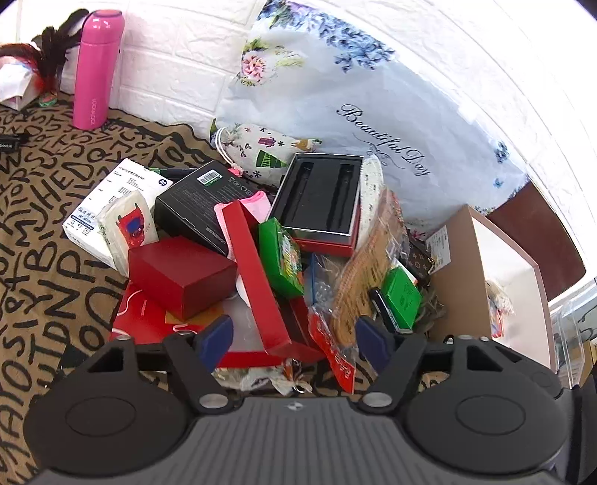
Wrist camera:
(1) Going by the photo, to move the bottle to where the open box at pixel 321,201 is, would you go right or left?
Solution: right
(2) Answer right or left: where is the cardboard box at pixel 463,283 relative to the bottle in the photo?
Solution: right
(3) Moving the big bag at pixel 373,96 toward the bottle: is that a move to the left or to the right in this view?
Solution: left
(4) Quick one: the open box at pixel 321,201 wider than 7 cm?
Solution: Yep.
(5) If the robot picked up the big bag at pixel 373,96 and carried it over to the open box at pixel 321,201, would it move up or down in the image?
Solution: down
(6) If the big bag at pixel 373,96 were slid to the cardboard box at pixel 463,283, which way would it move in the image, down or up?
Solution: down
